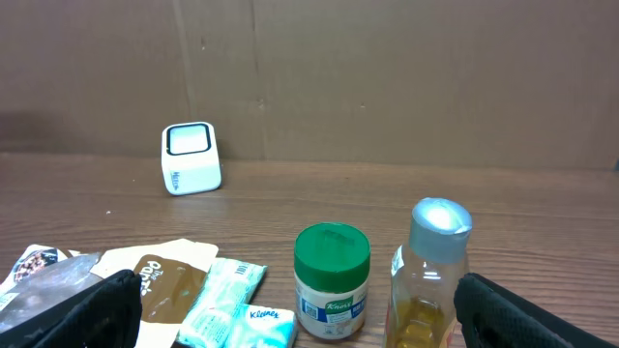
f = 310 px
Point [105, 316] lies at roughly 7.8 centimeters from the camera.
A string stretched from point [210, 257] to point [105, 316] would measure 27.5 centimeters.
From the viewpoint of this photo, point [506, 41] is 50.5 centimeters away.
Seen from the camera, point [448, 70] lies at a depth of 53.7 centimeters.
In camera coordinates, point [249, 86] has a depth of 59.8 centimeters.
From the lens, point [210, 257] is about 34.2 centimeters away.
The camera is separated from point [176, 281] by 29.3 centimeters.
